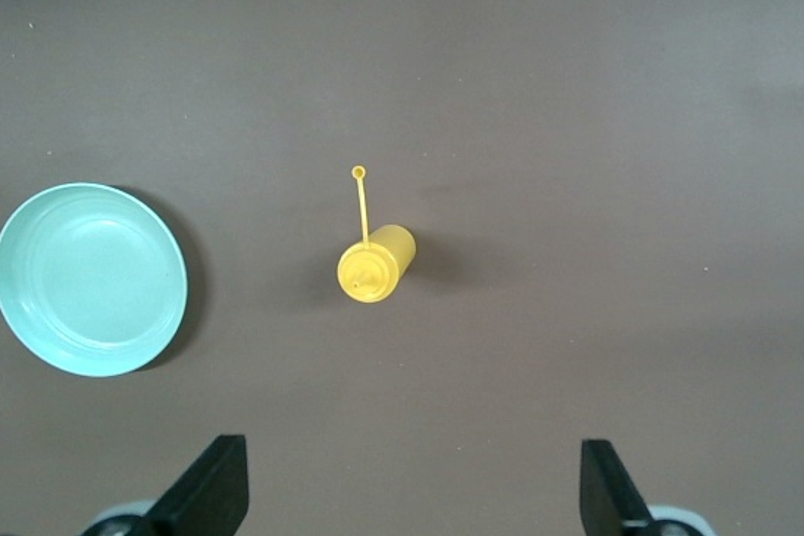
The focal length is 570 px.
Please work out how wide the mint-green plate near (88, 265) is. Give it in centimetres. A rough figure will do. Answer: 20 cm.
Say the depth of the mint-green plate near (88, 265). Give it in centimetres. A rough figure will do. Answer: 58 cm.
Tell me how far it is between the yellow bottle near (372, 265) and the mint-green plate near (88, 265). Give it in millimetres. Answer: 356 mm.
